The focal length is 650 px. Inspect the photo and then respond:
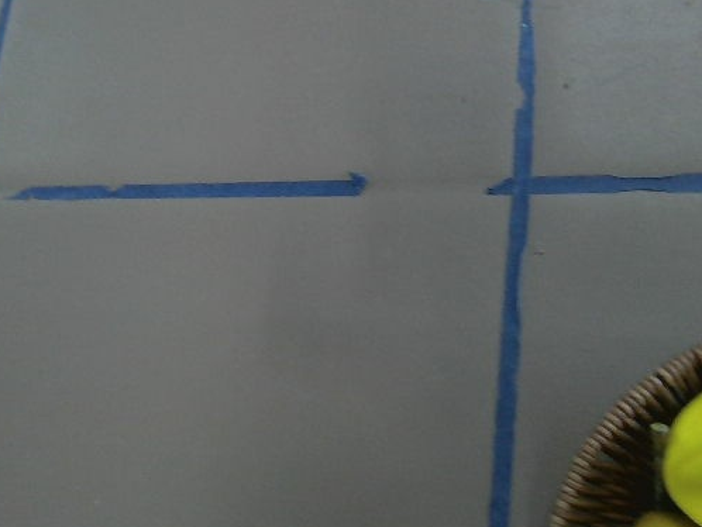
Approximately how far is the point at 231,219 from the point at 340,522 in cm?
18.9

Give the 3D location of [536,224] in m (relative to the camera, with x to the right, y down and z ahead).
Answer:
(0.098, -0.021, 0.352)

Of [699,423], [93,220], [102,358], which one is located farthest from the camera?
[93,220]

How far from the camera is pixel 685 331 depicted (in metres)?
0.320

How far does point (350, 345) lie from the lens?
36.4 centimetres

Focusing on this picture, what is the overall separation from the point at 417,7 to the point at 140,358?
275 millimetres

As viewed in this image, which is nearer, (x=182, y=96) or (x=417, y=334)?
(x=417, y=334)

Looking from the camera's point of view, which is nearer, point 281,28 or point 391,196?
point 391,196

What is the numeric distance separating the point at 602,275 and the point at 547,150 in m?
0.074

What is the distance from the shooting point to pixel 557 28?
1.229ft

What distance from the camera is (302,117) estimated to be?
40.7 centimetres

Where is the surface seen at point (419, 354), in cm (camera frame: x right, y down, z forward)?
(3.7, 4.9, 35.2)

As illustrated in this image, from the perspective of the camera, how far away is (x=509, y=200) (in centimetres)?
35.9

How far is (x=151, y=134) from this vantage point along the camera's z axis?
43.6cm

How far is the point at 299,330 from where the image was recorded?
37.4 cm

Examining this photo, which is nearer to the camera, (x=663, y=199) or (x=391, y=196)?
(x=663, y=199)

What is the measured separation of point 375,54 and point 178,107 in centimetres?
13.7

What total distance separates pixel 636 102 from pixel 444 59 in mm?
108

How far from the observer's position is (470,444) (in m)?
0.334

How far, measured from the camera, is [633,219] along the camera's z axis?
339 mm

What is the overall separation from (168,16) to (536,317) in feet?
1.061

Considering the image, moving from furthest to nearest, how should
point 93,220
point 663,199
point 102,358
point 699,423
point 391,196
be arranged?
point 93,220 → point 102,358 → point 391,196 → point 663,199 → point 699,423

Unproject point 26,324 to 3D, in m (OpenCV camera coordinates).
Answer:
(-0.219, 0.041, 0.428)
